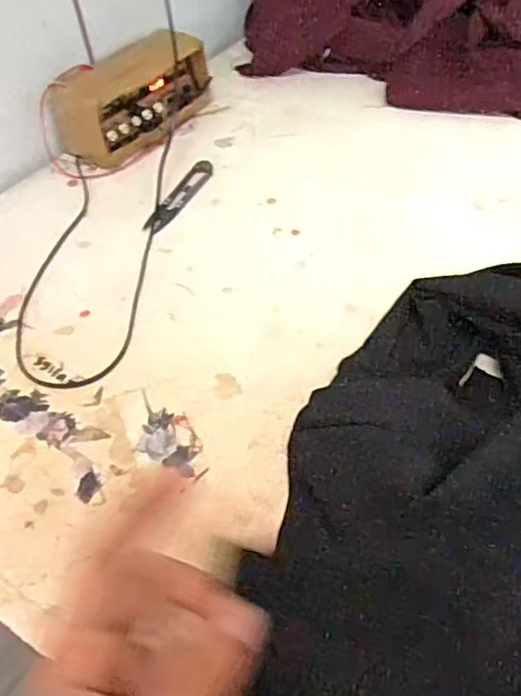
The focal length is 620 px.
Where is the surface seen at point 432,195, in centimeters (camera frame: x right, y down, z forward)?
(17.9, -15.9, 62.5)

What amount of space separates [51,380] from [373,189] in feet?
1.203

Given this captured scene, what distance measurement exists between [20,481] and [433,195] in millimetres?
457

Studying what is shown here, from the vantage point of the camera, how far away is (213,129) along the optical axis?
716 mm

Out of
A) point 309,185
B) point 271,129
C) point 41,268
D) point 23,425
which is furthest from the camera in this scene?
point 271,129

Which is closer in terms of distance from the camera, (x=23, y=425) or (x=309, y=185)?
(x=23, y=425)

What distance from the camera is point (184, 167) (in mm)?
667

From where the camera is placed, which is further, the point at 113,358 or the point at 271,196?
the point at 271,196

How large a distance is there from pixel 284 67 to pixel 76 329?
0.468 meters

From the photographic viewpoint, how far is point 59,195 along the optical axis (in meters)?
0.660

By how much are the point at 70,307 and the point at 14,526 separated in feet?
0.651

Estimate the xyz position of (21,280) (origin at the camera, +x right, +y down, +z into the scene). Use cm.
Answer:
(-21.4, -6.3, 58.0)

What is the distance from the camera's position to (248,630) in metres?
0.233

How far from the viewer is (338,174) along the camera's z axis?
664 mm

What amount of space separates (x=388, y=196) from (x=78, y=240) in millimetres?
313

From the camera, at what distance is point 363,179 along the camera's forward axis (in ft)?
2.144

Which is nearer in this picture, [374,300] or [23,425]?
[23,425]

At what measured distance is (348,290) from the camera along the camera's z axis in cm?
54.8

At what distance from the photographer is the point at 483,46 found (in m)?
0.739

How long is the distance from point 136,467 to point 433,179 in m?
0.422

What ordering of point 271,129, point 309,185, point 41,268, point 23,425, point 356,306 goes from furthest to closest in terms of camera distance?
point 271,129
point 309,185
point 41,268
point 356,306
point 23,425

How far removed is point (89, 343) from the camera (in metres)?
0.533

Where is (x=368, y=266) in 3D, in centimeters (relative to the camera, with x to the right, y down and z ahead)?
(10.1, -7.6, 56.5)
